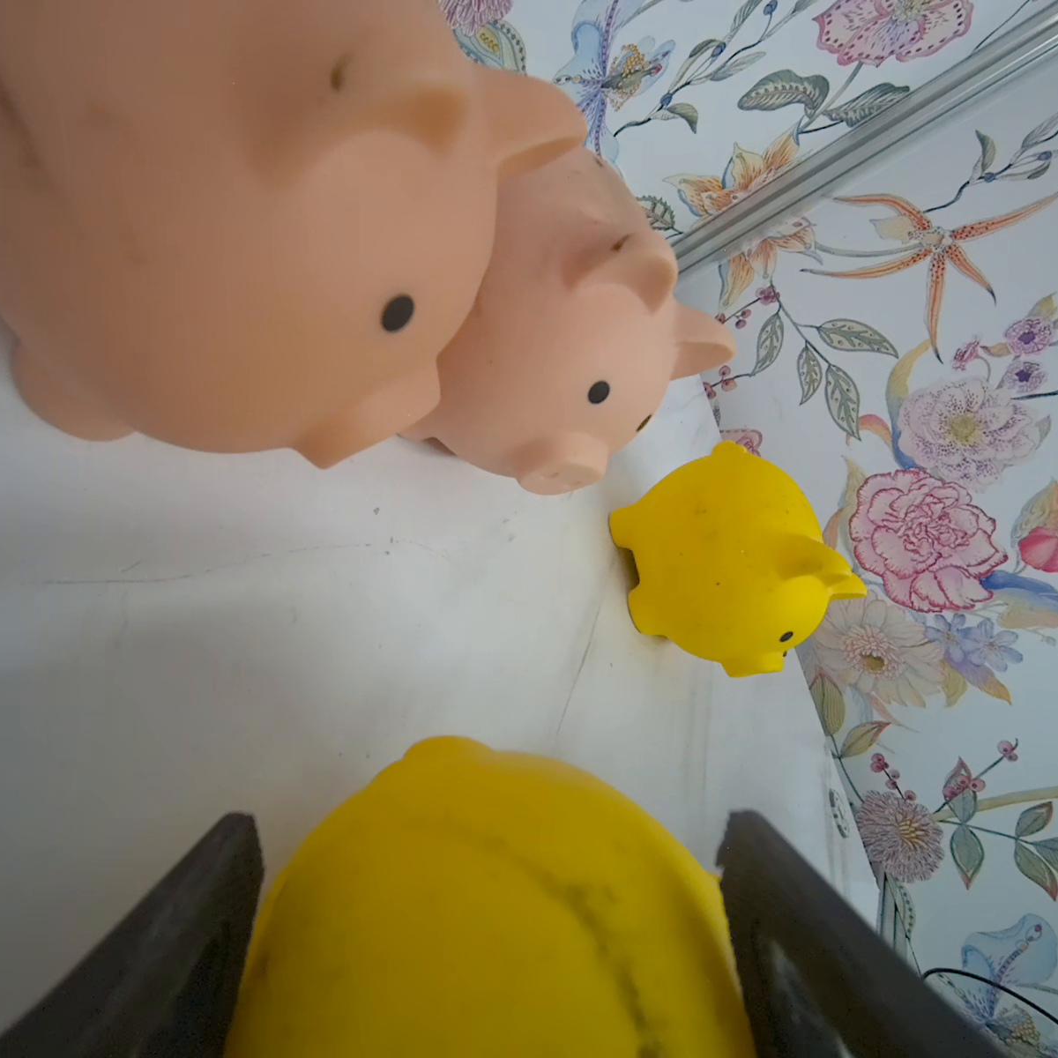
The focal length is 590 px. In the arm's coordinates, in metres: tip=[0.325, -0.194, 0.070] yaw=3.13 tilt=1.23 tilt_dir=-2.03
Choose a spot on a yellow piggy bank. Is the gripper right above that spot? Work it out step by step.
Yellow piggy bank: at (743, 578)
Going straight down, the gripper lands at: (493, 850)
Offset right in the picture ≈ 0.204 m
Offset up in the picture ≈ 0.121 m
Picture right, in the arm's axes = (cos(yaw), sin(yaw)) = (cos(3.13), sin(3.13)) = (-1.000, 0.012)
Picture up, in the arm's axes = (-sin(yaw), cos(yaw)) = (-0.012, -1.000)
Move = offset right · picture right + offset up · picture up = 0.204 · (-1.000, 0.012) + 0.121 · (-0.012, -1.000) = (-0.205, -0.119) m
Goal = tip + move = (0.325, -0.194) + (-0.205, -0.119) = (0.120, -0.313) m
Distance to move = √((-0.205)² + (-0.119)²) = 0.237 m
Lined up (within 0.02 m)? 0.237 ≥ 0.02, so no
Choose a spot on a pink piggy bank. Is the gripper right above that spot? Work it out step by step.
Pink piggy bank: at (203, 185)
Going straight down, the gripper lands at: (493, 850)
Offset right in the picture ≈ -0.072 m
Offset up in the picture ≈ 0.072 m
Picture right, in the arm's axes = (cos(yaw), sin(yaw)) = (cos(3.13), sin(3.13)) = (-1.000, 0.012)
Picture up, in the arm's axes = (-sin(yaw), cos(yaw)) = (-0.012, -1.000)
Move = offset right · picture right + offset up · picture up = -0.072 · (-1.000, 0.012) + 0.072 · (-0.012, -1.000) = (0.071, -0.073) m
Goal = tip + move = (0.325, -0.194) + (0.071, -0.073) = (0.396, -0.267) m
Distance to move = √(0.071² + (-0.073)²) = 0.102 m
Lined up (within 0.02 m)? 0.102 ≥ 0.02, so no
